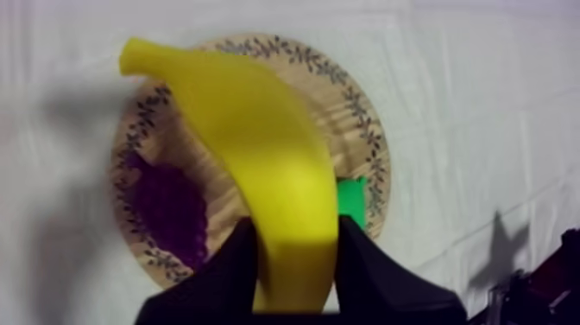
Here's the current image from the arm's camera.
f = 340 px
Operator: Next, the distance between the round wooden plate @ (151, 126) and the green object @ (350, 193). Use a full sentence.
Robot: The green object @ (350, 193) lies at a distance from the round wooden plate @ (151, 126) of about 22.4 cm.
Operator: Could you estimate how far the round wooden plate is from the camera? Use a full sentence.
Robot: Judging by eye, the round wooden plate is 33.1 cm from the camera.
